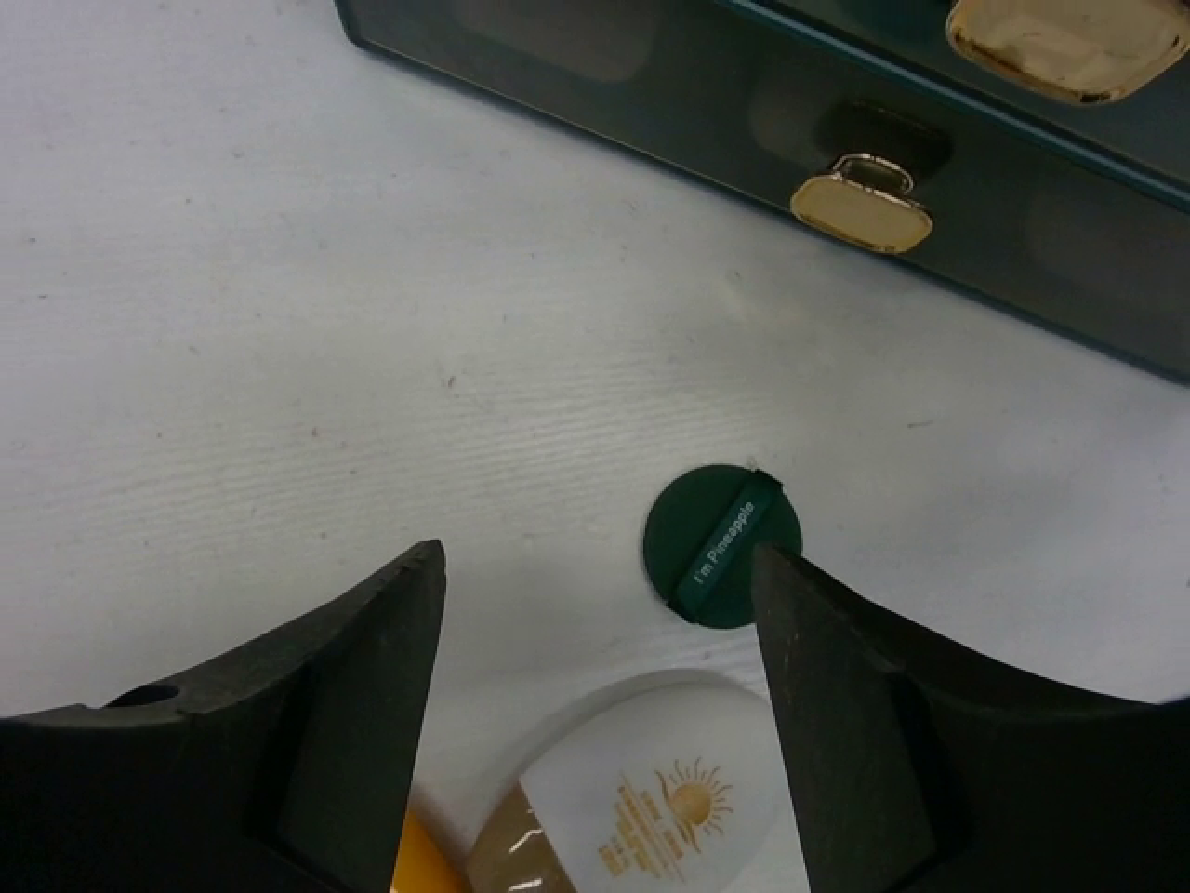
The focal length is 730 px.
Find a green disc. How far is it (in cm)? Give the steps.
Position in the image: (716, 512)
Endpoints: (671, 609), (764, 472)
Apparent size = sqrt((764 - 671)**2 + (609 - 472)**2) = 166 px
True size ~ 5.2 cm
Depth = focal length * true size / apparent size = 730 * 5.2 / 166 = 22.9 cm
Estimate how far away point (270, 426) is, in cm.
22.0
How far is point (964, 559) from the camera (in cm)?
24.9
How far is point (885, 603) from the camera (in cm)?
24.3
